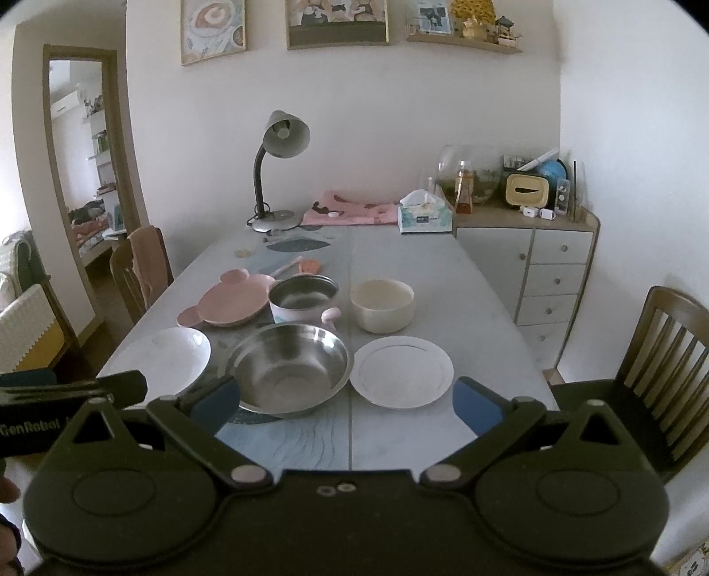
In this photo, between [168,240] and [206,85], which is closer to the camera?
[206,85]

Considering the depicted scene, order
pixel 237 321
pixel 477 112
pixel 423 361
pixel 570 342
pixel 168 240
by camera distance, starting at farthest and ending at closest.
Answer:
pixel 168 240 > pixel 570 342 > pixel 477 112 > pixel 237 321 > pixel 423 361

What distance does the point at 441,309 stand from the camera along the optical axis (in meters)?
0.630

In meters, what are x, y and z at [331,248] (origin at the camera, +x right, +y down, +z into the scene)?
(-0.049, -0.144, 0.926)

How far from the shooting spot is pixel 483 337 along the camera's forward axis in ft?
1.795

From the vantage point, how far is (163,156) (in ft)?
3.852

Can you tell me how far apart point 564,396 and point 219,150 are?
1501mm

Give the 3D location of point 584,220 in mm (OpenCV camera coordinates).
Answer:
(916, -306, 1016)

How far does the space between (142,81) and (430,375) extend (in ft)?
5.067

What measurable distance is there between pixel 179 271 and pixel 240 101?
0.848 metres

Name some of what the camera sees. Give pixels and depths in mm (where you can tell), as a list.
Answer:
- flat white plate (401,369): 496 mm
- large steel bowl (290,367): 511 mm
- deep white plate (161,361): 529 mm
- pink bear-shaped plate (225,301): 680 mm
- cream bowl (383,303)
- drawer cabinet (549,274): 1070 mm

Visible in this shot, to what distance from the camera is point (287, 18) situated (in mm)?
885

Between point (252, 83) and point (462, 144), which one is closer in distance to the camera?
point (252, 83)

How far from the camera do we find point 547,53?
89.9cm

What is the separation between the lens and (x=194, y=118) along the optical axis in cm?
110.0

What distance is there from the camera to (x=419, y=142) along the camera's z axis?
3.826 ft

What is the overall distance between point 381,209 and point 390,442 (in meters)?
0.932

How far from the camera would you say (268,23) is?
0.903m
